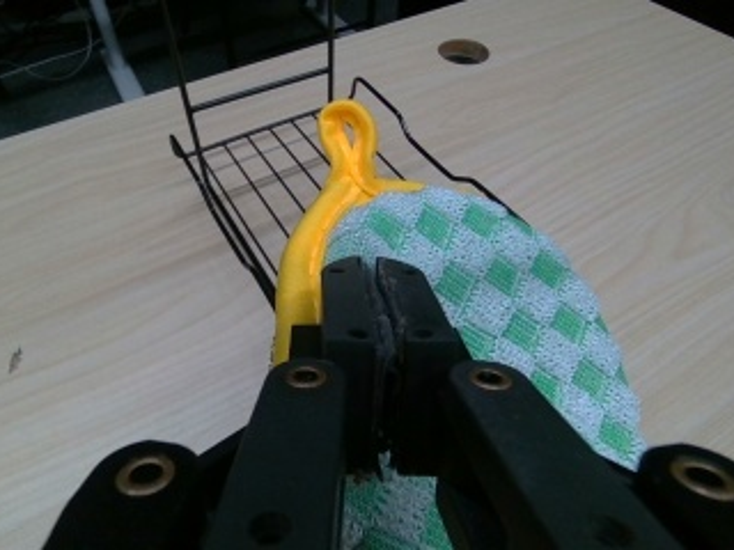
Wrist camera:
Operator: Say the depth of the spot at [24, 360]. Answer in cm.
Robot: 26.3 cm
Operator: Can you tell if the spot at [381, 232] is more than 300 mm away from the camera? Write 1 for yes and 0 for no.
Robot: 0
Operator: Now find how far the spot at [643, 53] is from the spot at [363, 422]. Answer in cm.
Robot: 56.6 cm
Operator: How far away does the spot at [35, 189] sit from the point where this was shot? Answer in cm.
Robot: 34.6 cm
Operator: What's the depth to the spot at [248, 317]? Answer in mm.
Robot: 293 mm
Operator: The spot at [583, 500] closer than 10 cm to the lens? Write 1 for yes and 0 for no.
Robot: 1
